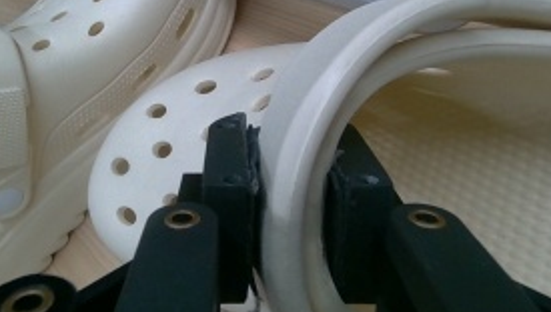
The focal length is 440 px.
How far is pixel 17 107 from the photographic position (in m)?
0.181

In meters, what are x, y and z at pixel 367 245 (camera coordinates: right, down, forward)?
(0.016, 0.016, 0.080)

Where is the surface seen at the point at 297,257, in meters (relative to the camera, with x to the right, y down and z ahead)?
(0.004, 0.019, 0.082)

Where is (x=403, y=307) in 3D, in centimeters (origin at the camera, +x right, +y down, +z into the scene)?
(2.0, 2.4, 7.3)

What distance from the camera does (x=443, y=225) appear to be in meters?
0.074

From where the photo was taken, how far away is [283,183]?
0.081 m

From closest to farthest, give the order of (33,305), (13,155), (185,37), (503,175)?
(33,305) → (503,175) → (13,155) → (185,37)

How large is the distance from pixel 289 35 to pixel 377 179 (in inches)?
6.92

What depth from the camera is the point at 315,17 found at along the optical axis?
0.777 feet

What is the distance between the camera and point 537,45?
9.4 cm

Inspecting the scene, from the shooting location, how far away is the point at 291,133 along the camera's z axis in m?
0.082

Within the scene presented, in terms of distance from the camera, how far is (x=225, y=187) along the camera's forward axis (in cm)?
7.6

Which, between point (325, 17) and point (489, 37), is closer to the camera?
point (489, 37)

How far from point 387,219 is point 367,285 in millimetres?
14

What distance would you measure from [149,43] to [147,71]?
0.053 ft

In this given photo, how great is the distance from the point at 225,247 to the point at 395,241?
0.029 meters

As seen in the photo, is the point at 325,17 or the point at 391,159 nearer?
the point at 391,159

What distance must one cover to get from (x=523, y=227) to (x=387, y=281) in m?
0.093

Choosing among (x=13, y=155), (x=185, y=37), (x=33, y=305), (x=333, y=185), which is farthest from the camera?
(x=185, y=37)

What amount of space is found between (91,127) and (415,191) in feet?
0.520

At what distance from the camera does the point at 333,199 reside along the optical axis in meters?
0.081

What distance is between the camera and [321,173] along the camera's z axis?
3.32 inches

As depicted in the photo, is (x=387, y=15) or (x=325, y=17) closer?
(x=387, y=15)
